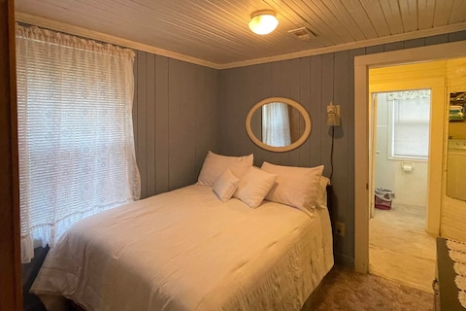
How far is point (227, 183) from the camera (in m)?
2.541
